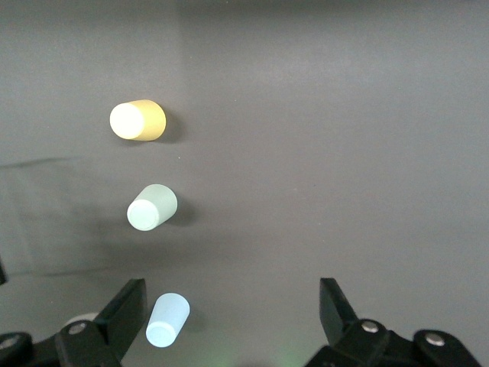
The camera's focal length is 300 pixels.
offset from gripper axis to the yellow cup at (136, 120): Left by 0.16 m and up by 0.13 m.
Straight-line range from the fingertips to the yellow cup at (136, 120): 0.38 m.
